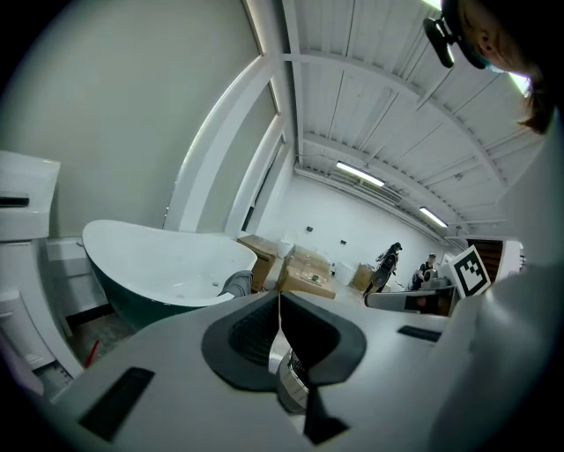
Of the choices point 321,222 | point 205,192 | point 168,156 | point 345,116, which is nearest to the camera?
point 168,156

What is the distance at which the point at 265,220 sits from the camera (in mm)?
2974

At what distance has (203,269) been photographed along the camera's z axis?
1149 millimetres

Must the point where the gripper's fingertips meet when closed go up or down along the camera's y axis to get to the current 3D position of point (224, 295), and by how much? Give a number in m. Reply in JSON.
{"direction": "down", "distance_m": 0.167}

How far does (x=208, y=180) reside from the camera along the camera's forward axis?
3.242ft

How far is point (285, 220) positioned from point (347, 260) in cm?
223.3

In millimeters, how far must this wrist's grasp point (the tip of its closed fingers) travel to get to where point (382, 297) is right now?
154

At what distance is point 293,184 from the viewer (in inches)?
152.86

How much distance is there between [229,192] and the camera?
5.250 feet

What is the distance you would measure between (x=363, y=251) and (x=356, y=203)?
1.444 meters

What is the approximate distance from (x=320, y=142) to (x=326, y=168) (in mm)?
1241

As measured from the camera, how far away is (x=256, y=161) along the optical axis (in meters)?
1.799

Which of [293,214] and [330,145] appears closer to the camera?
[330,145]

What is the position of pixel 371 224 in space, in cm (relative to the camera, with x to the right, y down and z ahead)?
(286.4, -6.4, 349.8)

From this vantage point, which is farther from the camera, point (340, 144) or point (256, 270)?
point (340, 144)

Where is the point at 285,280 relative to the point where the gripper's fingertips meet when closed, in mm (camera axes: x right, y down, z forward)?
(85, 459, 1109)

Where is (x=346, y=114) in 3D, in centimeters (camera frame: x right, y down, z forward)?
(109.3, -174.4, 154.8)

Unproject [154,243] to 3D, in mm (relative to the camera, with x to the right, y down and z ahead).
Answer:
(-745, 101, 644)

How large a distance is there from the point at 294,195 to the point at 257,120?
2.603m

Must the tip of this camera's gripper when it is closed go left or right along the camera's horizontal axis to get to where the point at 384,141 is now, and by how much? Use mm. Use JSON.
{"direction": "right", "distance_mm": 1808}

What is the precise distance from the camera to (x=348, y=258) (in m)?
3.599

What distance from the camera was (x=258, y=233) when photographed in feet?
9.244

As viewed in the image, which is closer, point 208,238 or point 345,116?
point 208,238

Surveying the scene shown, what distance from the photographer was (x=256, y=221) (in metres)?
2.626

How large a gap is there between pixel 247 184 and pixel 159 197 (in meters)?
1.196

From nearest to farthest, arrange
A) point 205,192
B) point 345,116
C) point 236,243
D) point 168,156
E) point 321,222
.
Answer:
point 168,156
point 205,192
point 236,243
point 345,116
point 321,222

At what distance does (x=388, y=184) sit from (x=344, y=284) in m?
2.755
